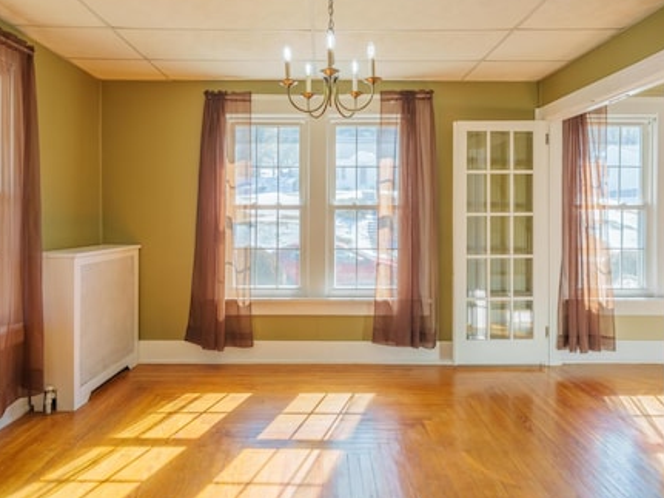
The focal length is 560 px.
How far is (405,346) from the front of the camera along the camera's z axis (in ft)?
16.4

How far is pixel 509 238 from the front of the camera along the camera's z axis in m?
5.12

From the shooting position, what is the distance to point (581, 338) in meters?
5.17

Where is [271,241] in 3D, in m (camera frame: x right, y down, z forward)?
(-0.56, -0.07, 5.18)

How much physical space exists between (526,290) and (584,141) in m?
1.48

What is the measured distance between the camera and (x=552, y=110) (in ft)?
16.0

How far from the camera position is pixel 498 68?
15.5 feet

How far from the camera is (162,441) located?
3.32m

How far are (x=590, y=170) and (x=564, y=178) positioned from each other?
9.9 inches

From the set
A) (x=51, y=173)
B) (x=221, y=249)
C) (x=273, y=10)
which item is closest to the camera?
(x=273, y=10)

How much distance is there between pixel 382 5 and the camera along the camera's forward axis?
331 cm

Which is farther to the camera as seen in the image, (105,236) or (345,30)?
(105,236)

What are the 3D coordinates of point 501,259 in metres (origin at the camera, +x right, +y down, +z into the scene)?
(1.54, 0.10, 5.12)

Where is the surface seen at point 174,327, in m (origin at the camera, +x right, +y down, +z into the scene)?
(-1.46, 0.73, 5.15)

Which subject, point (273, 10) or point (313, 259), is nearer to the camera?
point (273, 10)

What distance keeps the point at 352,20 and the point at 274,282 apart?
250cm

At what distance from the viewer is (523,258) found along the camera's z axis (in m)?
5.11

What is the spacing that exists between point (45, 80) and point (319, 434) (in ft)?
10.6

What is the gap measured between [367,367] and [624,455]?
7.60ft

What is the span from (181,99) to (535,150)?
10.6 feet

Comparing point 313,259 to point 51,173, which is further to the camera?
point 313,259

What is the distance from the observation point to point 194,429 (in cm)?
353

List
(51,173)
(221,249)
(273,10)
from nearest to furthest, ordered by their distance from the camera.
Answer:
1. (273,10)
2. (51,173)
3. (221,249)
